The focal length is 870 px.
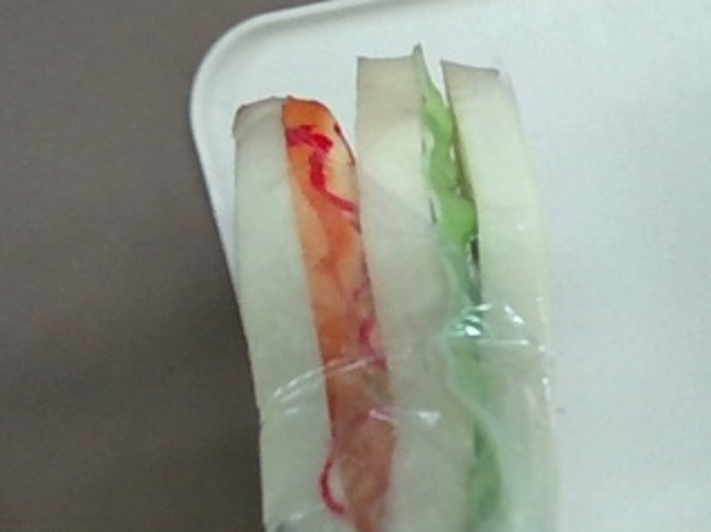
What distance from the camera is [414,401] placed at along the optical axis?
130 millimetres

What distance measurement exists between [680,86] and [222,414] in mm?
206

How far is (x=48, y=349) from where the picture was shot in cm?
33.5

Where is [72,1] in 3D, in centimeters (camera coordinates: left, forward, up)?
(9.4, 31.2, 9.0)

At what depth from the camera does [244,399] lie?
0.333 metres

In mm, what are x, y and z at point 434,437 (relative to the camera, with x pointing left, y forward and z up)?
(-12, 127, -25)

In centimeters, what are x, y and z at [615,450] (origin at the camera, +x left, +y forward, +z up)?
(-9.9, 32.1, -7.1)

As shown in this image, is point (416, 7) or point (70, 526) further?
point (70, 526)

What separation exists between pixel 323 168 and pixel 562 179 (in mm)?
173

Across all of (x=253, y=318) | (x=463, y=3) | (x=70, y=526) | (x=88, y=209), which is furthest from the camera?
(x=70, y=526)

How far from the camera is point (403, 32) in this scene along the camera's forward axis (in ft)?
0.986

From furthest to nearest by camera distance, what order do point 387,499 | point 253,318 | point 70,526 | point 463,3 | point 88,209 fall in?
point 70,526 > point 88,209 > point 463,3 > point 253,318 > point 387,499

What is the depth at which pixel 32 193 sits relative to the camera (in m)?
0.326

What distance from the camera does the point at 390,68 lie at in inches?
6.44

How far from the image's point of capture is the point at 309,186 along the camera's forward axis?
15.0cm

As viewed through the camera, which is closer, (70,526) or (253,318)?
(253,318)

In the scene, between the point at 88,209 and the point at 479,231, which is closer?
the point at 479,231

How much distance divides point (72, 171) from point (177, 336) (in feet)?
0.225

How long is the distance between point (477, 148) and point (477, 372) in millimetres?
41

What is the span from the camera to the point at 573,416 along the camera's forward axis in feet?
1.050

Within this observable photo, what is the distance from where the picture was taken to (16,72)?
0.318 metres

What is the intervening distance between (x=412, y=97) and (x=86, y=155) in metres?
0.194

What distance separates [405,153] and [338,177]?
0.040 feet
